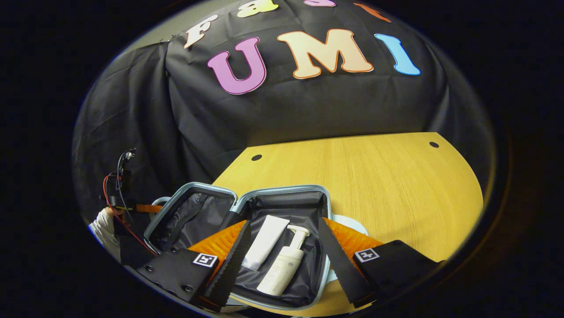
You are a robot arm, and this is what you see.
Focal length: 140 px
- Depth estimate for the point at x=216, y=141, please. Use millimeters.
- 793 mm
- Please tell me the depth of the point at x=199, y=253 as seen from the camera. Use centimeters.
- 6.5 cm
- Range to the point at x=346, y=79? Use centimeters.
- 46.9 cm
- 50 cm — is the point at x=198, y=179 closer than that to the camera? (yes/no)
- No
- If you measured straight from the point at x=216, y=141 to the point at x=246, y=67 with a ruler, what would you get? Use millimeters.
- 520 mm
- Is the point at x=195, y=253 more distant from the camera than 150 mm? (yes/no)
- No
